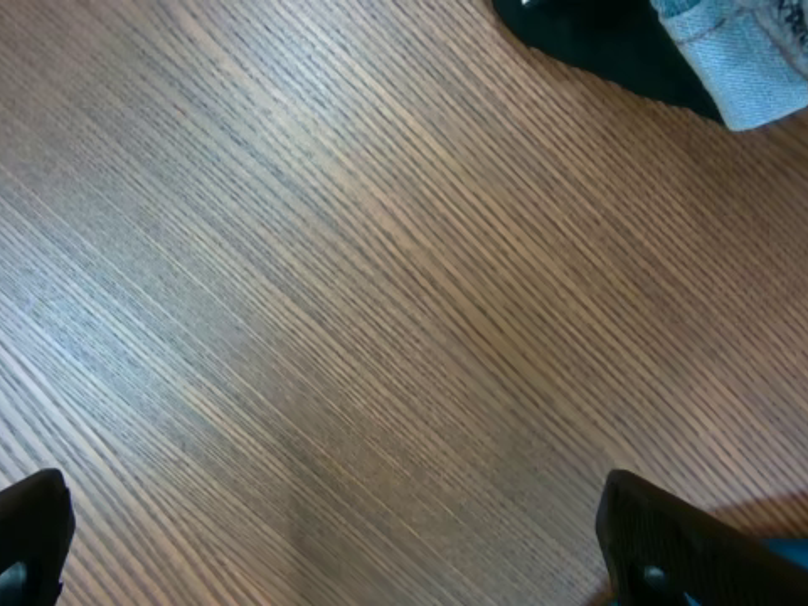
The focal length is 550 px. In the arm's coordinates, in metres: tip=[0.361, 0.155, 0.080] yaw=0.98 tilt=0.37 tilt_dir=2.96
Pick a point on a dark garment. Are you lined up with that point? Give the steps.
Dark garment: at (601, 34)
Going straight down, the gripper lands at: (377, 372)
Error right in the image ≈ 0.062 m
Error up in the image ≈ 0.100 m
Image right, in the arm's axes = (cos(yaw), sin(yaw)) = (cos(0.98), sin(0.98)) = (0.557, 0.830)
Image up, in the arm's axes = (-sin(yaw), cos(yaw)) = (-0.830, 0.557)
Move = error right * image right + error up * image up = 0.062 * (0.557, 0.830) + 0.100 * (-0.830, 0.557) = (-0.048, 0.107) m
Target = tip + move = (0.361, 0.155) + (-0.048, 0.107) = (0.313, 0.262) m
Length of the move = sqrt((-0.048)^2 + 0.107^2) = 0.117 m
Lined up (within 0.02 m)? 0.117 >= 0.02, so no
